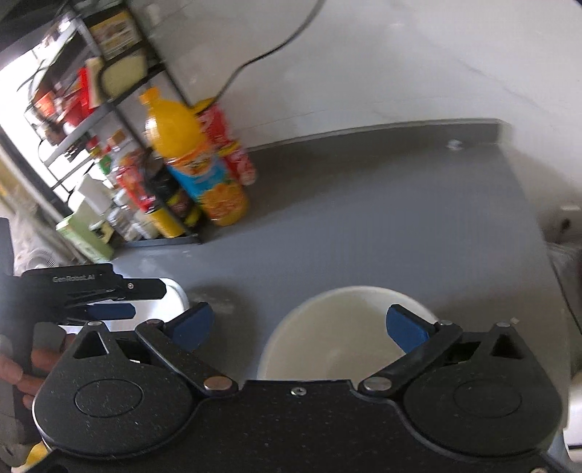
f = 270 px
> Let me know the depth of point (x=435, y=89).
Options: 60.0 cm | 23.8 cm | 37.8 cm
37.8 cm
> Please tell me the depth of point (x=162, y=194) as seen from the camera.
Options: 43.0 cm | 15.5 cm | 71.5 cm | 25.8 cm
43.0 cm
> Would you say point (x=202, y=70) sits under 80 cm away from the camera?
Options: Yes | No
Yes
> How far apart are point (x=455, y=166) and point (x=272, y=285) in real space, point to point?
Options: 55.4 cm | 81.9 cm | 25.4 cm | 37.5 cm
37.5 cm
